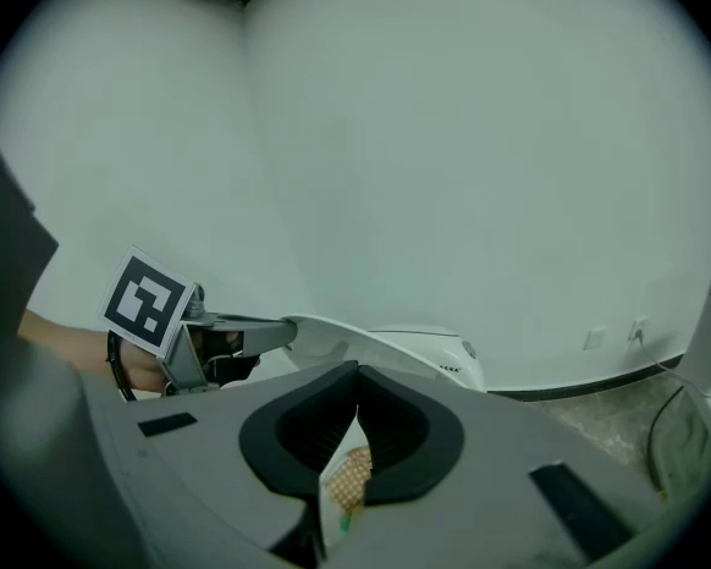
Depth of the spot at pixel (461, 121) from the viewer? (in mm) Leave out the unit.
370
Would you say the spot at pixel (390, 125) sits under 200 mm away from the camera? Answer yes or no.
No.
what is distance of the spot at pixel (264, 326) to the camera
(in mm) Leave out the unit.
182
